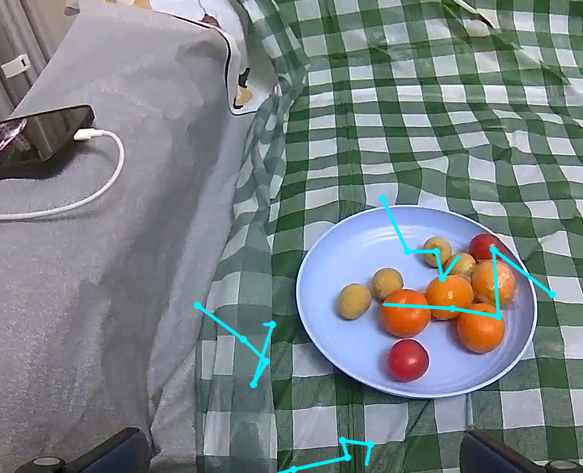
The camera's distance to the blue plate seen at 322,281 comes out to 400 mm.
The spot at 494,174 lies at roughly 501 mm from the camera.
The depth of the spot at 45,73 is 447 mm.
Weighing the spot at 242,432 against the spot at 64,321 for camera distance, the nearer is the spot at 64,321.
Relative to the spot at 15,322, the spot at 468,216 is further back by 214 mm.
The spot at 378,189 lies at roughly 465 mm from the camera.
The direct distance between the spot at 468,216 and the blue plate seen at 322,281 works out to 174 mm.
